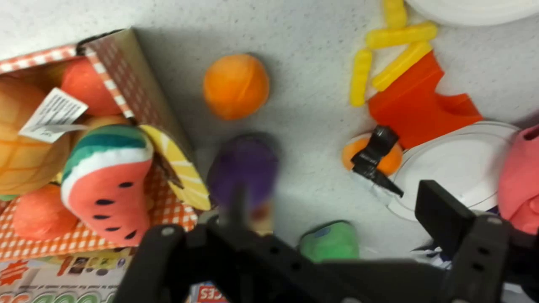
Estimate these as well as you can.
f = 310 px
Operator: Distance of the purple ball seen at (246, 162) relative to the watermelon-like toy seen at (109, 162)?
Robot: 12.9 centimeters.
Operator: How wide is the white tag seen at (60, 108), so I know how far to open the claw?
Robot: 2.3 centimeters.
